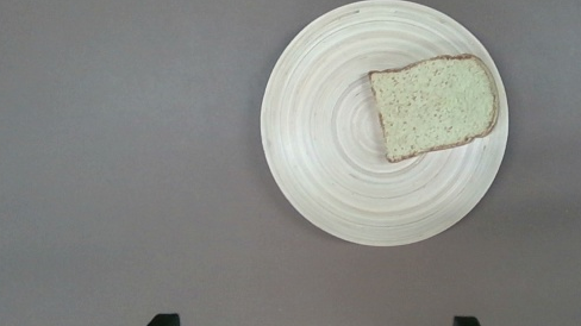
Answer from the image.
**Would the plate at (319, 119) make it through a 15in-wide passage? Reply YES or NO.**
YES

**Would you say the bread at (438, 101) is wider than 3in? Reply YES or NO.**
YES

